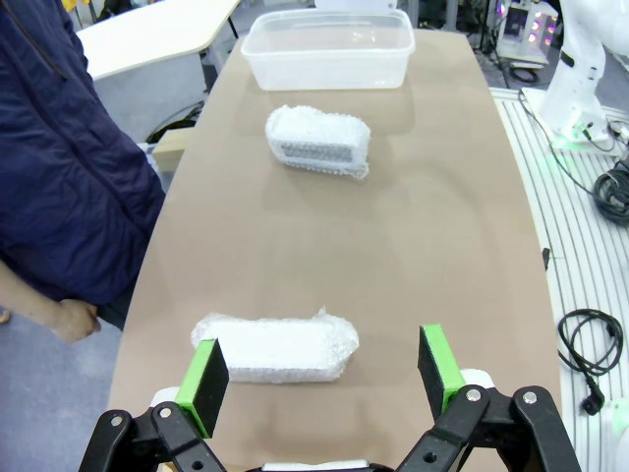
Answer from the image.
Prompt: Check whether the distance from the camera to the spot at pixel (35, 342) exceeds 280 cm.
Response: Nope.

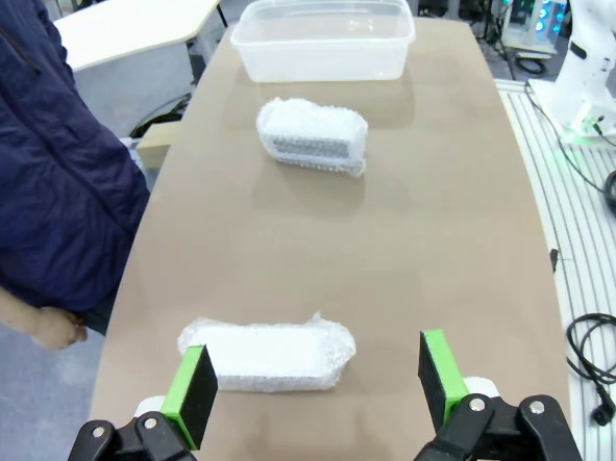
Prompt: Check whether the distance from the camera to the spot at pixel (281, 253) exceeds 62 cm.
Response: Nope.

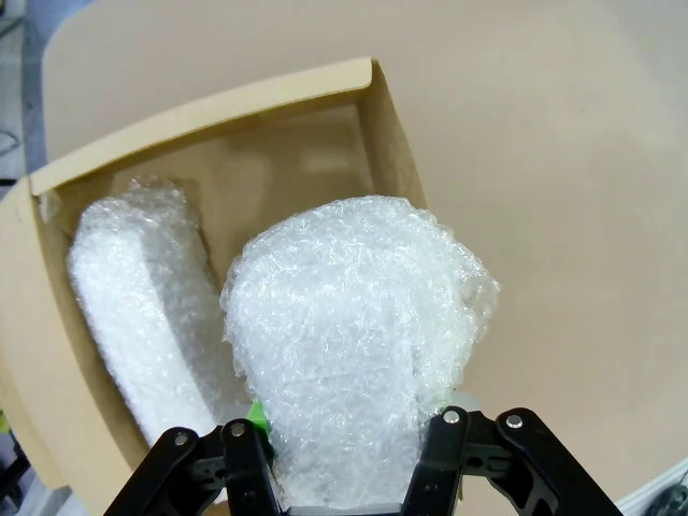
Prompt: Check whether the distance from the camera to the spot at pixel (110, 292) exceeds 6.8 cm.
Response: Yep.

